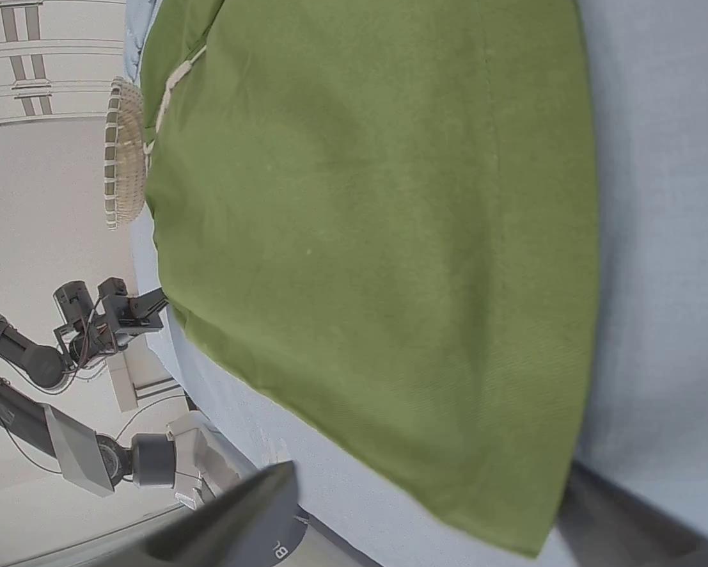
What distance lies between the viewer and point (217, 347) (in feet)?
0.768

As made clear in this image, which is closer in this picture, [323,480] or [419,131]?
[419,131]

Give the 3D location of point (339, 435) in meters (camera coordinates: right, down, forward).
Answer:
(-0.007, 0.063, 0.132)

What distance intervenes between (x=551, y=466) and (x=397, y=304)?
0.203 feet

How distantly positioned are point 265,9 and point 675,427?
0.731 ft

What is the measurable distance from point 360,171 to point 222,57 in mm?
147

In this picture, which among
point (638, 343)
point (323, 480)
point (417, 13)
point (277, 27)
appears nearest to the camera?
point (638, 343)

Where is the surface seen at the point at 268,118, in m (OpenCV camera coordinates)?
(-0.039, -0.073, 0.139)

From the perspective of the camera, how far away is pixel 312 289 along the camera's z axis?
0.433 feet

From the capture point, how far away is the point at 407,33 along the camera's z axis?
0.264ft

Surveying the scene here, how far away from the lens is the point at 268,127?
141 millimetres

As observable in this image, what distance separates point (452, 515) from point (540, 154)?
10.8 centimetres

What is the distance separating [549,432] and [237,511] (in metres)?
0.078

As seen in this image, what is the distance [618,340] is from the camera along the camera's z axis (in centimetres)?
5.8

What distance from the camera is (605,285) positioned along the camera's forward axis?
5.9 centimetres

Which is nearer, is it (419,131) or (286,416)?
(419,131)

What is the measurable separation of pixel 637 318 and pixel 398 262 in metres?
0.064

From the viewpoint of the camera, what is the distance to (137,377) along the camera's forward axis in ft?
9.144

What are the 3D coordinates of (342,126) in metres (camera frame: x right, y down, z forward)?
(-0.005, -0.053, 0.107)

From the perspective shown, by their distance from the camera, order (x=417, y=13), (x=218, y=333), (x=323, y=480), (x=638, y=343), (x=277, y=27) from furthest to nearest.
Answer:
1. (x=218, y=333)
2. (x=323, y=480)
3. (x=277, y=27)
4. (x=417, y=13)
5. (x=638, y=343)

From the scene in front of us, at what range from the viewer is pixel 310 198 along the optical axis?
0.126 metres

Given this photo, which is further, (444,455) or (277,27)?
(277,27)

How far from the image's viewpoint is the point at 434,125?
8.0 cm
